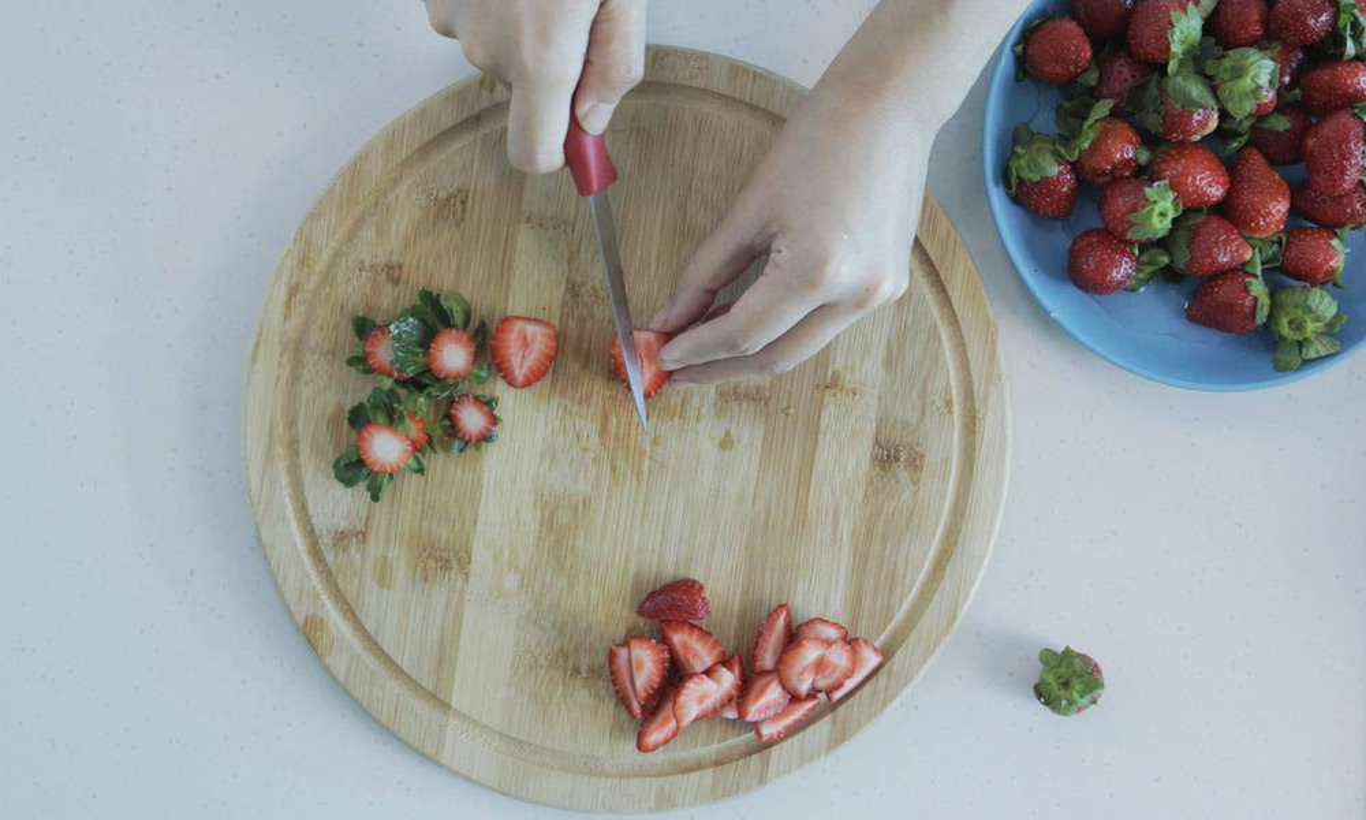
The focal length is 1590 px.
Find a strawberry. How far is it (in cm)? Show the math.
Pixel: (1257, 196)
Edge pixels: (1249, 148), (1262, 237)
Span in the image = √((1262 − 1249)² + (237 − 148)²) = 90 px
True span ≈ 4.0 cm
Depth = focal length × true span / span in the image = 1590 × 4.0 / 90 = 70.7 cm
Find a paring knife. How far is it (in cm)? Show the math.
Pixel: (594, 190)
Edge pixels: (573, 114), (646, 431)
Span in the image = √((646 − 573)² + (431 − 114)²) = 325 px
True span ≈ 13.2 cm
Depth = focal length × true span / span in the image = 1590 × 13.2 / 325 = 64.6 cm
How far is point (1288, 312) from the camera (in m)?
0.723
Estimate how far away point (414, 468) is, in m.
0.712
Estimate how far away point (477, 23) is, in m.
0.576
